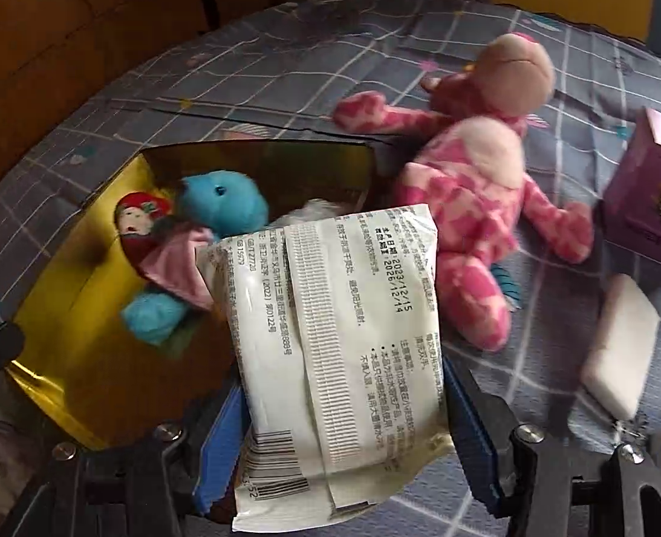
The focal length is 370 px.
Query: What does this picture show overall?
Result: A gripper holds a printed packet above a checked cloth surface, with soft toys and a golden open box nearby.
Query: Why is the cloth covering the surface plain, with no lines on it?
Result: It isn't plain; it has a grid of pale lines.
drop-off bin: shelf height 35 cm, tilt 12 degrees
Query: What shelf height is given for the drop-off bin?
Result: The shelf height given for the drop-off bin is 35 cm.
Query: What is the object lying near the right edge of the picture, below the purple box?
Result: It is a white, rounded, oblong object.
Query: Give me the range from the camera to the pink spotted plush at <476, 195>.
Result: roughly 214 millimetres
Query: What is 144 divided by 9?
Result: 144 divided by 9 is 16.
